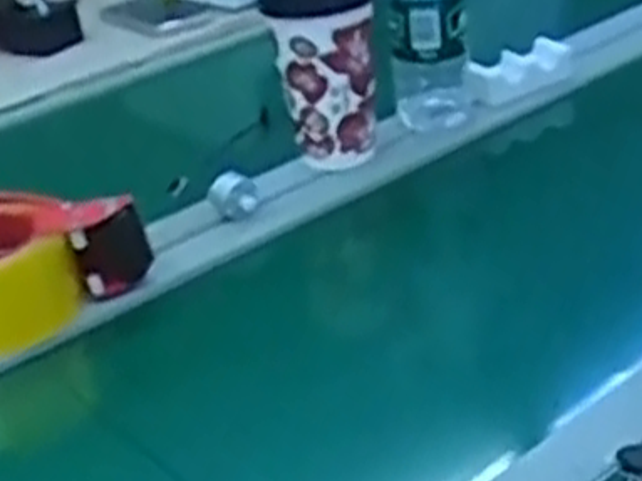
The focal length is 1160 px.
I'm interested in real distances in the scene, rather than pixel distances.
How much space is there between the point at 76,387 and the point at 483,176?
1.321 ft

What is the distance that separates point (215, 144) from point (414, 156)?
1.426 feet

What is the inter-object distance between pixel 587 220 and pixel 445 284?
0.487 feet

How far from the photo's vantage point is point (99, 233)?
774 millimetres

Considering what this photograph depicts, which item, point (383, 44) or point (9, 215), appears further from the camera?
point (383, 44)

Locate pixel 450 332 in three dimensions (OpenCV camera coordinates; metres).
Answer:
(0.116, 0.083, 1.045)

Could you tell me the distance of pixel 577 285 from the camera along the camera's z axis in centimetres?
107.8

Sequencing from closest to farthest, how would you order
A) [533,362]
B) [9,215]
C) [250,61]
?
[9,215]
[533,362]
[250,61]

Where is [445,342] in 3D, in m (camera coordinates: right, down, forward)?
(0.111, 0.092, 1.047)

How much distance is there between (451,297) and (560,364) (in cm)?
14.8

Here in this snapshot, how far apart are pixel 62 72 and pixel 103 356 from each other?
53.2 cm

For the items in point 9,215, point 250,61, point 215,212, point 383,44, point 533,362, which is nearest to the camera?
point 9,215

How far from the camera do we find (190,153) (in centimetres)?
141.8

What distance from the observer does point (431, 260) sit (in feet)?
3.31

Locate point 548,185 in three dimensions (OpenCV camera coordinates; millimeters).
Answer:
(207, -50, 1047)

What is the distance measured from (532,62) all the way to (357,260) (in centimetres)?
23.9

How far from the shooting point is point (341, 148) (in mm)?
918

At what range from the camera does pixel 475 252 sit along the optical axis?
1.03 metres

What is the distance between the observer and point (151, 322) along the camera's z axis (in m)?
0.84

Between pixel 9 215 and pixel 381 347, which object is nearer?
pixel 9 215

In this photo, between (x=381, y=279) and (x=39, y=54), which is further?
(x=39, y=54)

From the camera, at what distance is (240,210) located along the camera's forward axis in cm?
86.8

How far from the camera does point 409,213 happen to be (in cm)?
98.6
